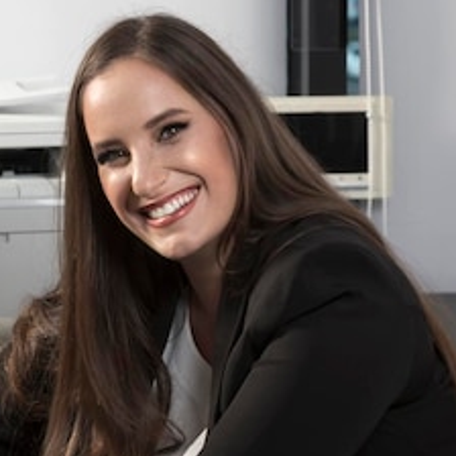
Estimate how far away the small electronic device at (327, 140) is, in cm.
323.4
